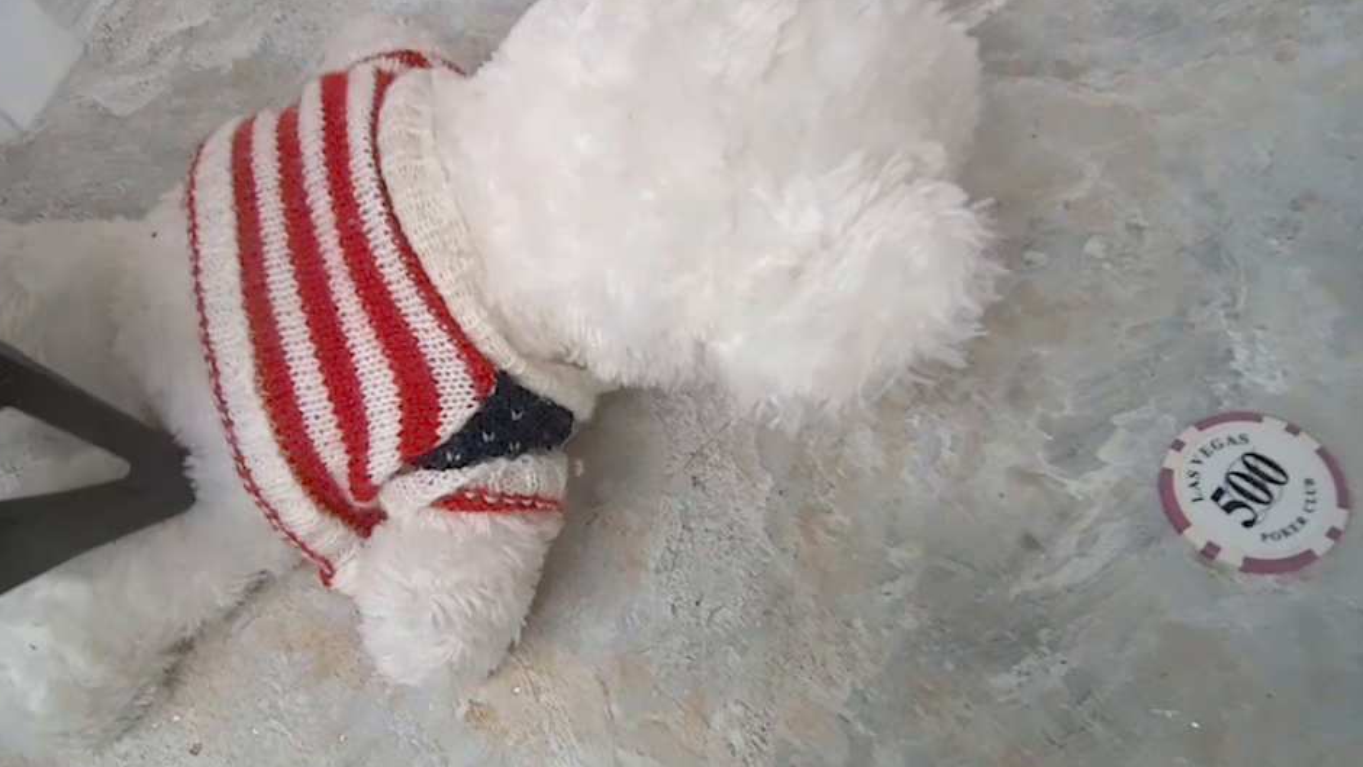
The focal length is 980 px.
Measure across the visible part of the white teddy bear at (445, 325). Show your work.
Physical size ≈ 12.9 cm
Edge pixels: (319, 80), (554, 536)
Size in pixels = √((554 − 319)² + (536 − 80)²) = 513 px
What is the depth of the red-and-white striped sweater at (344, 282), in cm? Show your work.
Physical size ≈ 11.3 cm
Edge pixels: (262, 113), (455, 511)
Size in pixels = √((455 − 262)² + (511 − 113)²) = 442 px
Depth = focal length × physical size ÷ size in pixels = 980 × 11.3 ÷ 442 = 25.1 cm
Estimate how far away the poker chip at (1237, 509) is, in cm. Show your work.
Physical size ≈ 4.1 cm
Edge pixels: (1197, 550), (1311, 436)
Size in pixels = √((1311 − 1197)² + (550 − 436)²) = 161 px
Depth = focal length × physical size ÷ size in pixels = 980 × 4.1 ÷ 161 = 25.0 cm
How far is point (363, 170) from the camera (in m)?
0.243
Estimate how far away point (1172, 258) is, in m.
0.277
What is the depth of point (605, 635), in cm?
27.4
